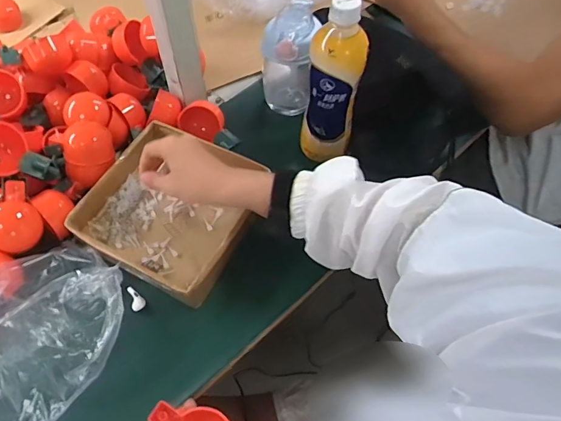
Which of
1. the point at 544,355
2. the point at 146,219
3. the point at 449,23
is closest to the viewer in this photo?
the point at 544,355

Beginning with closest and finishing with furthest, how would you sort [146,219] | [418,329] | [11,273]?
[418,329], [11,273], [146,219]

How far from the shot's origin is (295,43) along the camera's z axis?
53.5cm

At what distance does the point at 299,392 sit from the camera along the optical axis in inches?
24.89

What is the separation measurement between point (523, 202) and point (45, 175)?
0.812m

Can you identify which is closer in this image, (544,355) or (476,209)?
(544,355)

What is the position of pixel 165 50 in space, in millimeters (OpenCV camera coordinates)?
(-150, -208, 541)

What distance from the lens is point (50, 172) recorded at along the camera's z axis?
50.1 cm

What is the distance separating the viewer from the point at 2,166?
493 millimetres

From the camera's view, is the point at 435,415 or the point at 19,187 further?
the point at 19,187

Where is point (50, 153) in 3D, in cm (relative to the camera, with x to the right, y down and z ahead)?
(-30.4, -7.5, 53.4)

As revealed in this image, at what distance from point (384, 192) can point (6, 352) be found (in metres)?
0.421

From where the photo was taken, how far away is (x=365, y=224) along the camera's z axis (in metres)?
0.399

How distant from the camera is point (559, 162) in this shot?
76.7 cm

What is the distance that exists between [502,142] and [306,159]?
39.9 cm

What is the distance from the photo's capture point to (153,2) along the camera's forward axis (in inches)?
19.03

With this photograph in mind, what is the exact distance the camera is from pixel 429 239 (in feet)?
1.160

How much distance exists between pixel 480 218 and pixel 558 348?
137 millimetres

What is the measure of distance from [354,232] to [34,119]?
47.1 cm

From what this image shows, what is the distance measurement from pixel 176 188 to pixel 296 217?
0.139m

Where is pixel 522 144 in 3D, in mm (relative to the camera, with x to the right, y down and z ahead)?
(408, -113, 770)

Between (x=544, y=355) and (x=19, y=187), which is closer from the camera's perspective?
(x=544, y=355)

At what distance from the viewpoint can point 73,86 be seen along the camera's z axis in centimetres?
61.5
